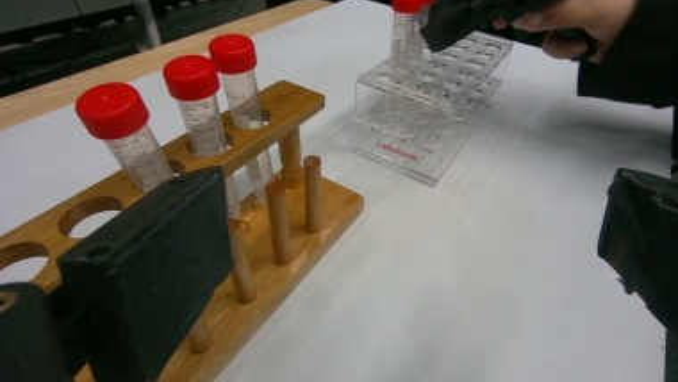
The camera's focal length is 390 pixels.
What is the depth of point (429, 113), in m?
0.303
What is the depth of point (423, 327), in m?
0.221
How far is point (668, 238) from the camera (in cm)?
6.9
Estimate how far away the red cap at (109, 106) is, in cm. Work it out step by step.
True size ≈ 2.0 cm
Endpoints: (99, 86), (124, 135)
Size in pixels = √((124 - 99)² + (135 - 86)²) = 55 px
Distance = focal length × true size / size in pixels = 390 × 2.0 / 55 = 14.2 cm
